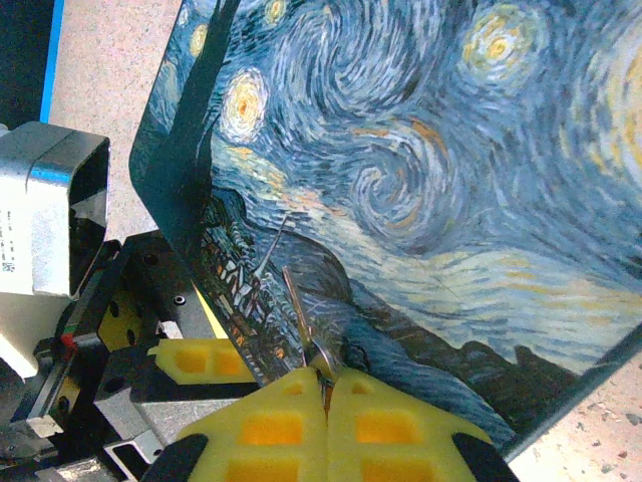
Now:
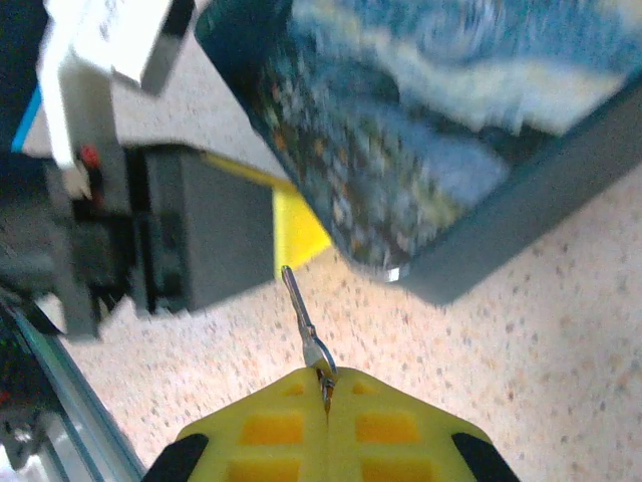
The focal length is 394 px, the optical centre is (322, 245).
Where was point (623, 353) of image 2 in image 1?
out of view
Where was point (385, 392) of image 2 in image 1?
on the gripper
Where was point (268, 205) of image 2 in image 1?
hidden
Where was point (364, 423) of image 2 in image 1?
on the gripper
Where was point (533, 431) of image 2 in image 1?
out of view
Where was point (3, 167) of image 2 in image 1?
moved
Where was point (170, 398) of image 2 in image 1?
out of view
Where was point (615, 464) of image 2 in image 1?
out of view
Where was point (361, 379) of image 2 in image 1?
on the gripper
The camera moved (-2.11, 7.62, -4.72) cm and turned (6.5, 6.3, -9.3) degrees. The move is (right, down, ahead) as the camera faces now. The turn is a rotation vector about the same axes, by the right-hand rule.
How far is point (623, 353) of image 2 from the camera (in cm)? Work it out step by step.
Same point in image 1: out of view, so can't triangulate
Depth by eye ≈ 14.3 cm
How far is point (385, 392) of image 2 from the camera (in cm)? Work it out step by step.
Same point in image 1: it moves with the camera, so can't triangulate
Depth by eye ≈ 7.9 cm
